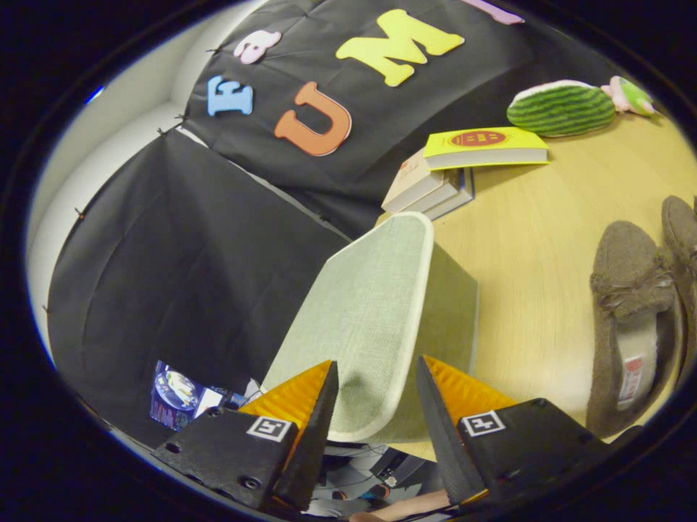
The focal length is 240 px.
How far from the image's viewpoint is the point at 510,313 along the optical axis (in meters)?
0.23

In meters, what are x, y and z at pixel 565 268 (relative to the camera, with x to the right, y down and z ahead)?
(0.248, 0.007, 0.189)

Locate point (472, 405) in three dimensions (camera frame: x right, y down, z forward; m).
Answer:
(0.052, 0.072, 0.074)

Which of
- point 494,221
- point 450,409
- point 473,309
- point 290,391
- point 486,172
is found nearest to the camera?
point 450,409

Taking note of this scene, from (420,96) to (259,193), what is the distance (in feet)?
2.86

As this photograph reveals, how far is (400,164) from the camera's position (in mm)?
801

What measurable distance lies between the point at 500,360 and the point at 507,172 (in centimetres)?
42.9

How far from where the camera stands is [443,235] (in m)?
0.47

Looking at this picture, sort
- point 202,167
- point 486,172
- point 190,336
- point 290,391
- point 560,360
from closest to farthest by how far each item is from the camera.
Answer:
point 290,391 → point 560,360 → point 486,172 → point 190,336 → point 202,167

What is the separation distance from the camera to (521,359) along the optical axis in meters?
0.18

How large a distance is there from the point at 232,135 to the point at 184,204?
45.7 cm

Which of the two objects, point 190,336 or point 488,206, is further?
point 190,336

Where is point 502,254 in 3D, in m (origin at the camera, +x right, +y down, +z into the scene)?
(0.225, -0.013, 0.298)

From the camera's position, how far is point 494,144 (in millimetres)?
359

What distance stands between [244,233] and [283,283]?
327 millimetres

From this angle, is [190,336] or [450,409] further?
[190,336]

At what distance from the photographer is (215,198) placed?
39.28 inches

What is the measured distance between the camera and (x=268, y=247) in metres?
1.05

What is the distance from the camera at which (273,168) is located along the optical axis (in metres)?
1.05

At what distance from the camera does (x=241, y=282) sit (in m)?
0.99

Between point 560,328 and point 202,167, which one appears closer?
point 560,328

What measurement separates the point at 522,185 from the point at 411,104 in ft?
1.67

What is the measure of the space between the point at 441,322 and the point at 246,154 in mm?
1235
